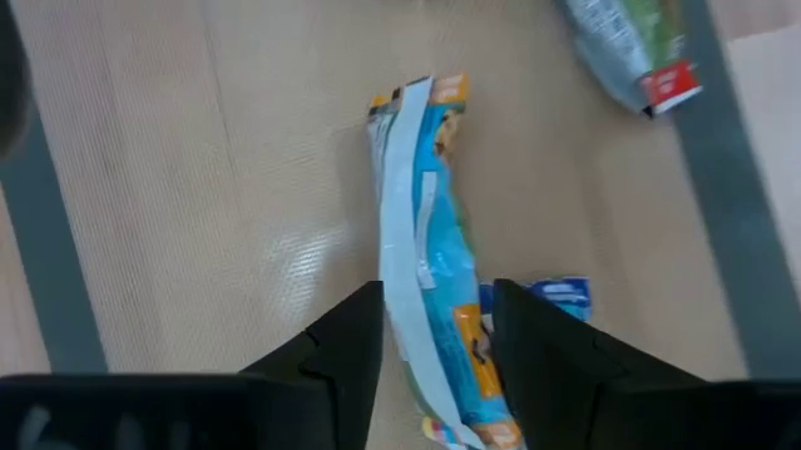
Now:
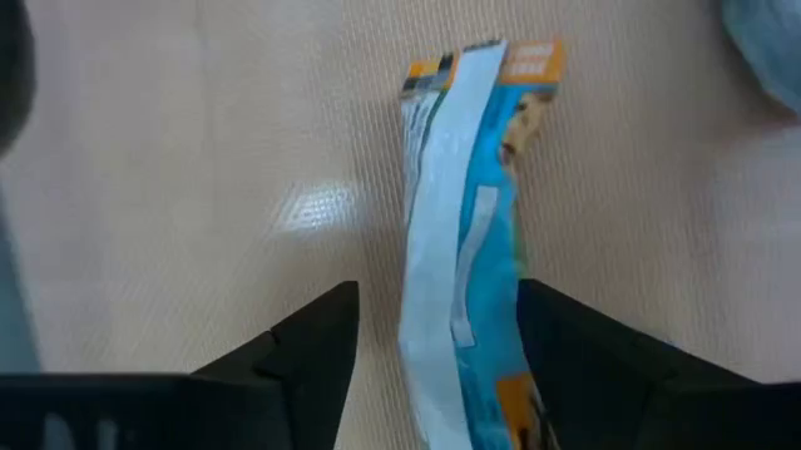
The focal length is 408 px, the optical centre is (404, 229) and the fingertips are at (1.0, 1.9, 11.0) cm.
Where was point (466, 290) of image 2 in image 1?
[425, 248]
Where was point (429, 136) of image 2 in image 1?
[387, 144]
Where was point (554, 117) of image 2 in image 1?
[470, 123]
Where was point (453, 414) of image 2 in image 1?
[423, 335]
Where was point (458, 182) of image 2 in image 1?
[408, 171]
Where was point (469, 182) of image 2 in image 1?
[416, 170]
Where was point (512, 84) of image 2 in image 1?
[438, 104]
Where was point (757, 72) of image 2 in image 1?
[605, 84]
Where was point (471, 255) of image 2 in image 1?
[425, 222]
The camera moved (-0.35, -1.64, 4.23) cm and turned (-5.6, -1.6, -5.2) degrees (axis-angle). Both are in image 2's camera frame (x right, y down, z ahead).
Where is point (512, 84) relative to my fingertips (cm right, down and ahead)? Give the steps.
Match in image 1: (438, 104)
Lens distortion: small
Without the rotation = (438, 104) rotated by (5.6, 1.6, 5.2) degrees = (464, 63)
Shift in x = 464 - 512 = -48 px
Pixels from centre = 464 - 404 = 60 px
Depth = (focal length * move right - pixels from centre * move ahead) / shift = (408 * (-0.35) - 60 * 4.23) / (-48) = (-142.8 - 253.8) / (-48) = -396.6 / (-48) = 8.3 cm
Right of the camera = (x - centre x) * depth / focal length = (512 - 404) * 8.3 / 408 = 2.2 cm
Down from the camera = (y - centre y) * depth / focal length = (84 - 229) * 8.3 / 408 = -2.9 cm
Offset = (right, down, depth) - fingertips = (2.2, -2.9, 8.3) - (1.0, 1.9, 11.0) = (1.2, -4.8, -2.7) cm
Would the fingertips close on that exact spot? no
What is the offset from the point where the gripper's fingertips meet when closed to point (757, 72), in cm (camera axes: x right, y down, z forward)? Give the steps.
Match in image 1: (605, 84)
Lens distortion: small
Without the rotation = (605, 84) rotated by (5.6, 1.6, 5.2) degrees = (643, 56)
Shift in x = 643 - 757 = -114 px
Pixels from centre = 643 - 404 = 239 px
Depth = (focal length * move right - pixels from centre * move ahead) / shift = (408 * (-0.35) - 239 * 4.23) / (-114) = (-142.8 - 1010.97) / (-114) = -1153.77 / (-114) = 10.1 cm
Right of the camera ≈ 8.9 cm
Down from the camera ≈ -4.0 cm
Offset = (right, down, depth) - fingertips = (8.9, -4.0, 10.1) - (1.0, 1.9, 11.0) = (7.9, -5.9, -0.9) cm
Would the fingertips close on that exact spot? no
